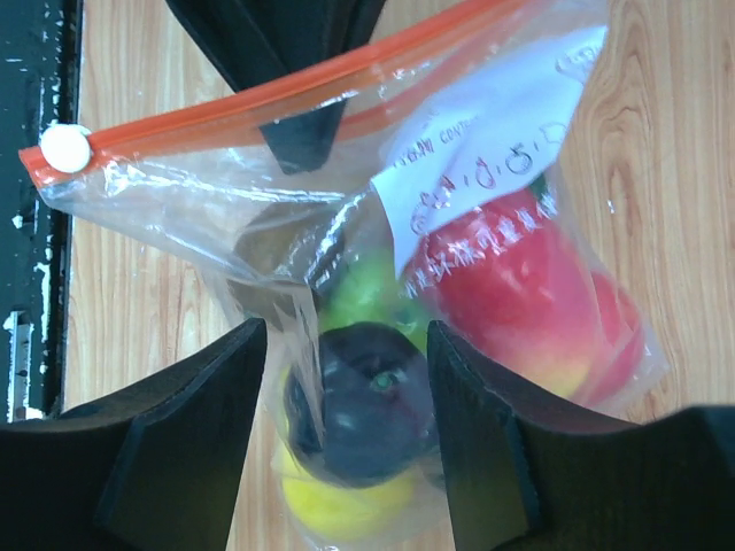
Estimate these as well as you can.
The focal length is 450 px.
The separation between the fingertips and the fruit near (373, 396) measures 28 millimeters.
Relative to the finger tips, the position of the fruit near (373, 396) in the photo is lower.
